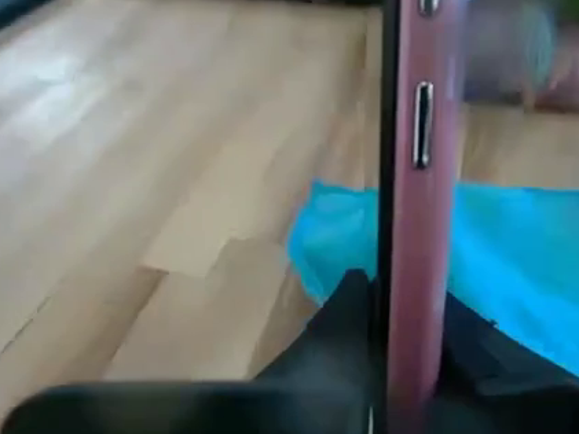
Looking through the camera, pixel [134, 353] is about 239 millimeters away.
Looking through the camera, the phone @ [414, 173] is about 61 millimeters away.
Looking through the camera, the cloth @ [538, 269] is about 222 millimeters away.
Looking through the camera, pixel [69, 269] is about 282 millimeters away.
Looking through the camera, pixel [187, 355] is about 235 millimeters away.
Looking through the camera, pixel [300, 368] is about 62 millimeters away.
